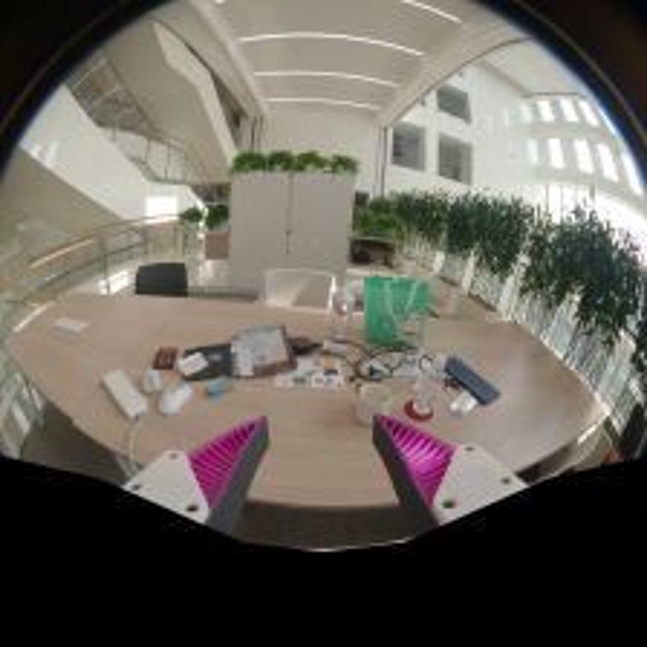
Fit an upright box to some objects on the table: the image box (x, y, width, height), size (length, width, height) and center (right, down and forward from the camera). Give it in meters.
1. beige mug: [355, 384, 38, 41], [0.089, 0.079, 0.076], [0.124, 0.209, 0.612] m

